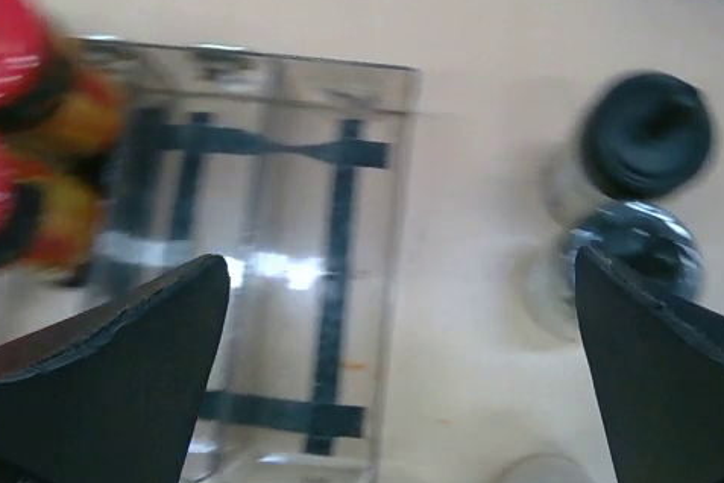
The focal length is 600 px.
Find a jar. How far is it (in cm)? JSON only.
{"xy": [8, 70], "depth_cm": 25.4}
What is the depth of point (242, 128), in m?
0.392
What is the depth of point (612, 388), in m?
0.121
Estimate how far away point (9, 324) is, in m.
0.359
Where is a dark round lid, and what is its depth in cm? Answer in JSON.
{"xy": [648, 132], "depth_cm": 27.9}
